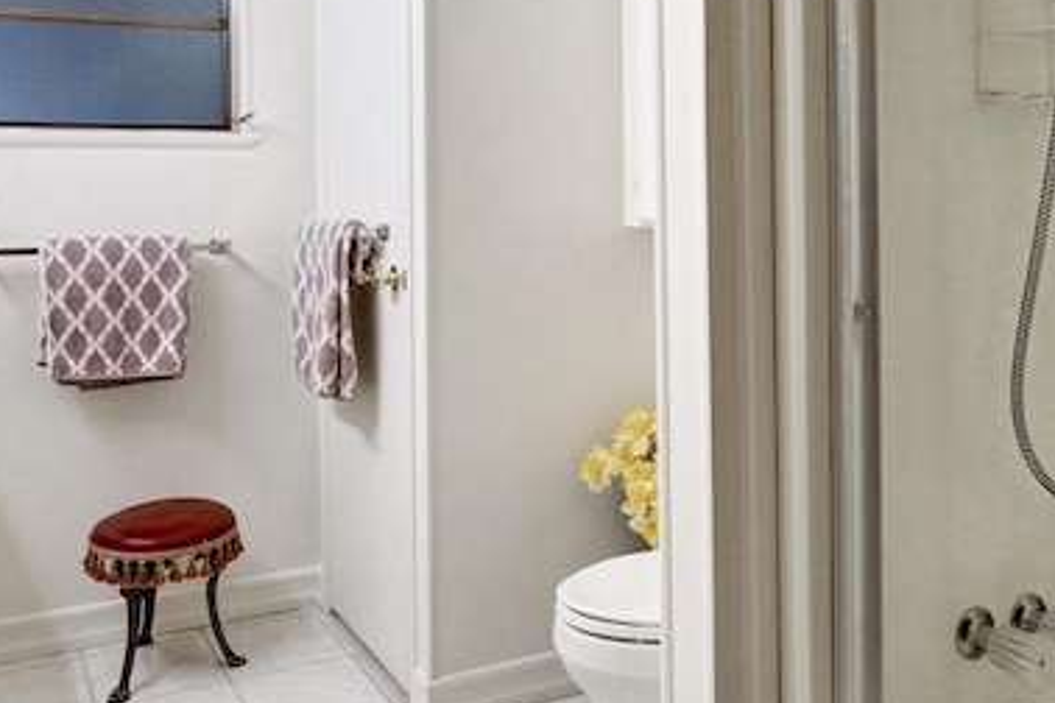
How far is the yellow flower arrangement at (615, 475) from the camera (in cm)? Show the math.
Opposite edges: (647, 408), (649, 549)
Physical size ≈ 32.7 cm
Apparent size = √((649 - 647)² + (549 - 408)²) = 141 px
Focal length ≈ 1050 px
Depth = focal length · physical size / apparent size = 1050 · 32.7 / 141 = 243.5 cm
